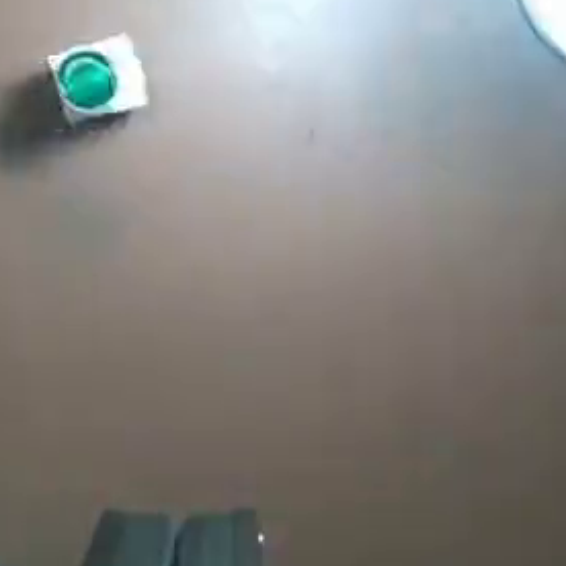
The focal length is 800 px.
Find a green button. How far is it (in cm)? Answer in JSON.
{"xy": [89, 83], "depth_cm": 32.2}
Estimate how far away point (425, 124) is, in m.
0.407
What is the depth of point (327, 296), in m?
0.429
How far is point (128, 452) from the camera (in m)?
0.448
